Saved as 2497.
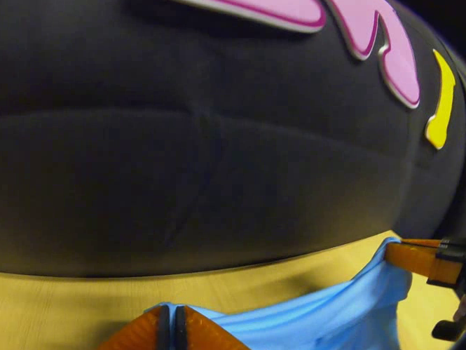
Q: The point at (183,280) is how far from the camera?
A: In this image, the depth of the point at (183,280) is roughly 26.2 centimetres.
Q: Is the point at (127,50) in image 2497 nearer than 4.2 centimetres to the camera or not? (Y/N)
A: N.
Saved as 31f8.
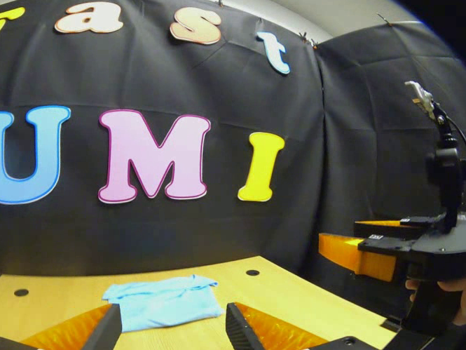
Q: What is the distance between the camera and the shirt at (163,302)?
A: The distance from the camera to the shirt at (163,302) is 51.1 centimetres.
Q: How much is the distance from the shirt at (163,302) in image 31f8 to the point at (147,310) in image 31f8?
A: Taking depth into account, the shirt at (163,302) in image 31f8 and the point at (147,310) in image 31f8 are 6.2 centimetres apart.
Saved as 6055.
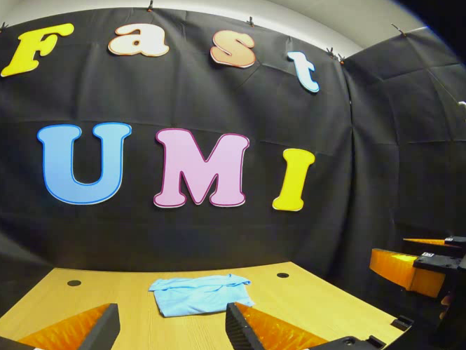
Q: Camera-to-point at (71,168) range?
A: Along the camera's viewing axis, the point at (71,168) is 61.5 centimetres out.
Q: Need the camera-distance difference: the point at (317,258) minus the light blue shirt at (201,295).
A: The depth of the point at (317,258) exceeds that of the light blue shirt at (201,295) by 40.6 centimetres.
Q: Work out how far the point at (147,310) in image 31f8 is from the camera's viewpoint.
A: The camera sees the point at (147,310) in image 31f8 at a depth of 45.7 centimetres.
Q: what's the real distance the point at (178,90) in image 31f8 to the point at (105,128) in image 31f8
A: The direct distance between the point at (178,90) in image 31f8 and the point at (105,128) in image 31f8 works out to 27.7 centimetres.
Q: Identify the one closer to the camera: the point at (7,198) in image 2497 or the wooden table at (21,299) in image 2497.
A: Looking at the point at (7,198) in image 2497 and the wooden table at (21,299) in image 2497, the camera sits closer to the point at (7,198) in image 2497.
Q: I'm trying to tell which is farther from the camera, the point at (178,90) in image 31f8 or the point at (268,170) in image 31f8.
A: Of the point at (178,90) in image 31f8 and the point at (268,170) in image 31f8, the camera is farther from the point at (268,170) in image 31f8.
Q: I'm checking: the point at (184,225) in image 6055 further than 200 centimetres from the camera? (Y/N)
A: N.
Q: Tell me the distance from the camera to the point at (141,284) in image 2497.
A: The camera depth at the point at (141,284) in image 2497 is 23.7 centimetres.
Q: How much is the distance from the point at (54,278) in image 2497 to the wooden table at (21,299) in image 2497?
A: The estimated distance from the wooden table at (21,299) in image 2497 to the point at (54,278) in image 2497 is 6.3 centimetres.
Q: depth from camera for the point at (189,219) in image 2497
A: From where the picture was taken, the point at (189,219) in image 2497 is about 19.3 centimetres away.
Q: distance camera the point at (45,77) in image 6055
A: Relative to the camera, the point at (45,77) in image 6055 sits at a depth of 55.4 centimetres.
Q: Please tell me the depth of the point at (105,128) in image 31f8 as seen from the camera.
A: The distance between the lens and the point at (105,128) in image 31f8 is 56.4 centimetres.
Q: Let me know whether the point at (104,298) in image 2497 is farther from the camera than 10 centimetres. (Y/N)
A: Y.
